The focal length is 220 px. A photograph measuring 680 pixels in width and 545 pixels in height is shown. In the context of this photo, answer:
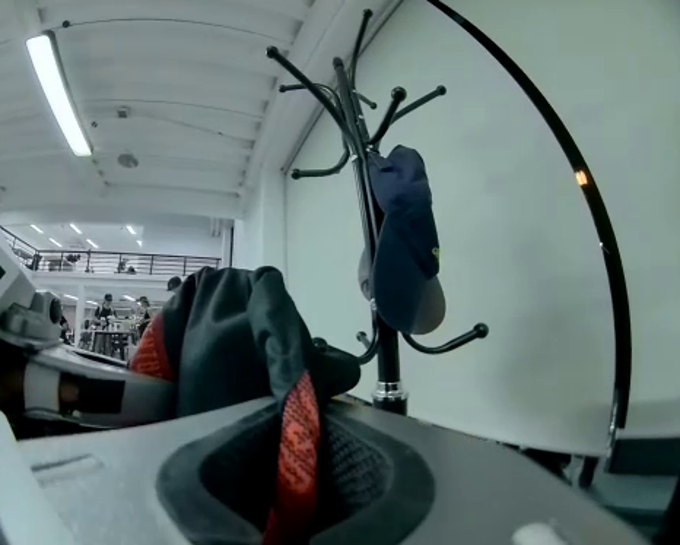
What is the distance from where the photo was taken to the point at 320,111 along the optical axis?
1.462 meters

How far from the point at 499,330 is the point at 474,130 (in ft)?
1.796

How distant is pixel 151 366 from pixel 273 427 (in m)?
0.090

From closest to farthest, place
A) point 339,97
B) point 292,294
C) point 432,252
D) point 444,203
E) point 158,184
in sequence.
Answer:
1. point 432,252
2. point 339,97
3. point 444,203
4. point 292,294
5. point 158,184

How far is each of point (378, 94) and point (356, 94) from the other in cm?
70.9

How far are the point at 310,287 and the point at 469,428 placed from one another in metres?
1.129

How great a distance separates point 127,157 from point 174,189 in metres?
1.146

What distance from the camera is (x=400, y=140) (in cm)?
80.4

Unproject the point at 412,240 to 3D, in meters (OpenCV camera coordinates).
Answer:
(0.083, -0.037, 0.252)

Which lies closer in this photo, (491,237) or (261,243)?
(491,237)

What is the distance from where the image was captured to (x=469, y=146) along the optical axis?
57.2 cm

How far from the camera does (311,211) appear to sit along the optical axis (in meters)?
1.480

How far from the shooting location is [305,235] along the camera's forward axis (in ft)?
5.051

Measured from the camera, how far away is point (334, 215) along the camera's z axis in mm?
1220

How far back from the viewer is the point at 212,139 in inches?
72.50

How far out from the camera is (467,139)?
22.57 inches

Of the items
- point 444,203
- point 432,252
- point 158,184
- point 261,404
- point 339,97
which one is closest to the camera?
point 261,404

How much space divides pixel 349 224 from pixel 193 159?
218.5 cm

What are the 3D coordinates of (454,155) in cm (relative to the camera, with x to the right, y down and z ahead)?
(35.5, -35.3, 61.4)

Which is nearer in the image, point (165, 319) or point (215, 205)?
point (165, 319)

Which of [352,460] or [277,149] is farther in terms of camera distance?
[277,149]

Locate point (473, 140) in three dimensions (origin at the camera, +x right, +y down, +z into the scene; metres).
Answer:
(0.394, -0.377, 0.559)

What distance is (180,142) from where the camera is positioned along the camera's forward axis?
5.673 ft
